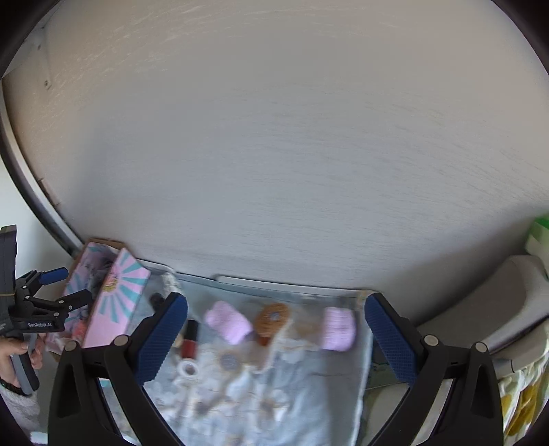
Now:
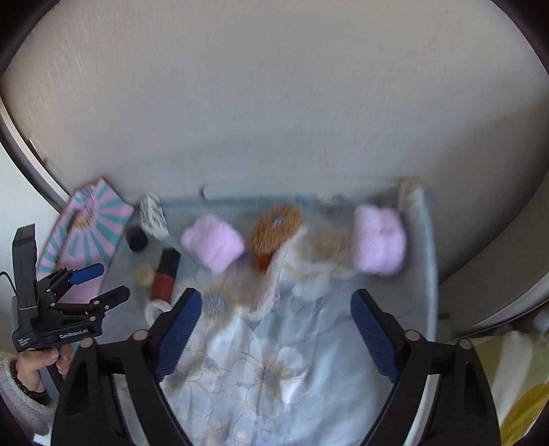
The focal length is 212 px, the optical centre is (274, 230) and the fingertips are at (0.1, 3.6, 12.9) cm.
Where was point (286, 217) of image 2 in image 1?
[281, 315]
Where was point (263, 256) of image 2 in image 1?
[265, 338]
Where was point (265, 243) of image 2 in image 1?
[268, 331]
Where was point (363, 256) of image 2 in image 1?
[326, 338]
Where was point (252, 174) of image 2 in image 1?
[257, 277]
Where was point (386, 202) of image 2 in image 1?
[347, 305]
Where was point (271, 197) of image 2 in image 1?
[268, 291]
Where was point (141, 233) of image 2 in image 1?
[161, 299]
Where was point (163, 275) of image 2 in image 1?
[189, 340]
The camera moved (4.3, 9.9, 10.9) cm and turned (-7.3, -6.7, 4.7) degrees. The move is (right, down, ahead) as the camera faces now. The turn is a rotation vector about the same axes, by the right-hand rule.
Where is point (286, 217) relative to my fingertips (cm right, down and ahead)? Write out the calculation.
In image 1: (281, 315)
Lens distortion: too large to triangulate
Estimated depth ≈ 21.0 cm
Right of the camera = (x - centre x) · depth / focal length = (286 - 274) · 21.0 / 212 = 1.2 cm
Down from the camera = (y - centre y) · depth / focal length = (217 - 230) · 21.0 / 212 = -1.3 cm
From the fingertips = (right, down, depth) - fingertips = (1.2, -1.3, 21.0) - (0.1, 3.6, 12.9) = (1.1, -4.9, 8.1) cm
Between the fingers? no
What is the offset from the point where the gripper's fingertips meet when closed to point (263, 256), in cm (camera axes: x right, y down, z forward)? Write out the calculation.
In image 1: (265, 338)
Lens distortion: too large to triangulate
Estimated depth ≈ 20.3 cm
Right of the camera = (x - centre x) · depth / focal length = (263 - 274) · 20.3 / 212 = -1.1 cm
Down from the camera = (y - centre y) · depth / focal length = (256 - 230) · 20.3 / 212 = 2.5 cm
From the fingertips = (right, down, depth) - fingertips = (-1.1, 2.5, 20.3) - (0.1, 3.6, 12.9) = (-1.2, -1.1, 7.4) cm
Between the fingers? no
